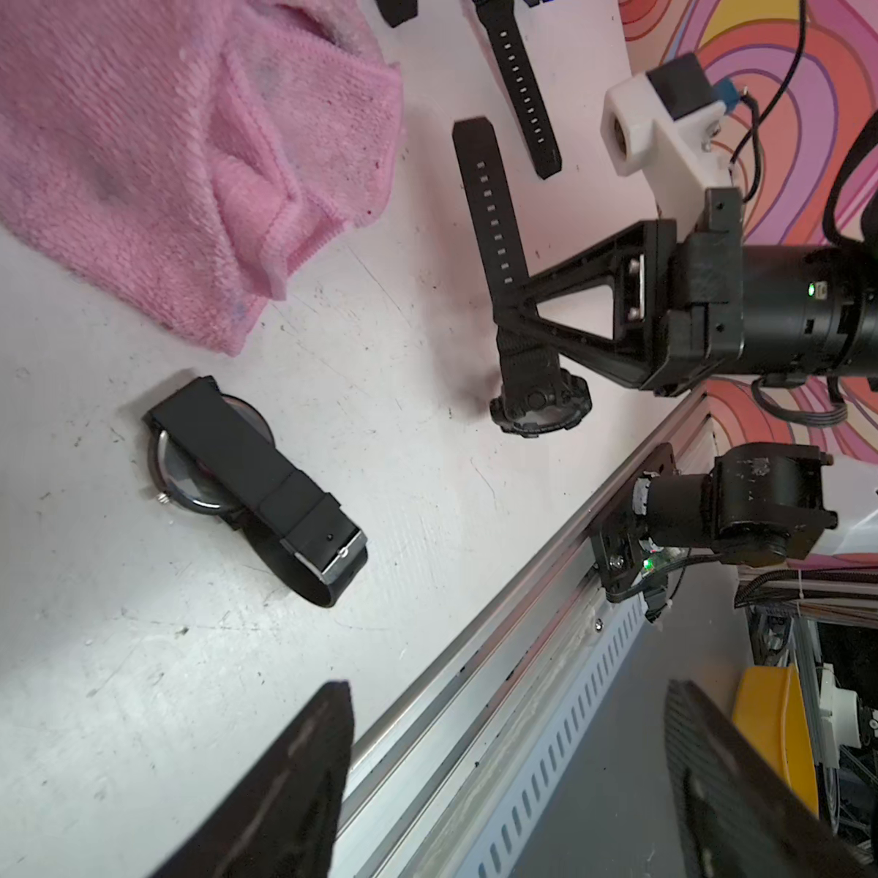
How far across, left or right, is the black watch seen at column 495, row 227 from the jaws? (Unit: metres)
0.004 m to the left
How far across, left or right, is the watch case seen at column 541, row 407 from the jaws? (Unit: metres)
0.020 m to the right
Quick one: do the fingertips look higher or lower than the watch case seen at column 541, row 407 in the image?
lower
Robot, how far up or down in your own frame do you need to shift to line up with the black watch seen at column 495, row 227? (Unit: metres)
0.062 m up
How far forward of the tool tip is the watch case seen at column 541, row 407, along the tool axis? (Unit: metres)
0.177 m
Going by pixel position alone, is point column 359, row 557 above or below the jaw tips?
above
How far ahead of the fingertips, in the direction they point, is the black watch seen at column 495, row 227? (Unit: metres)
0.207 m
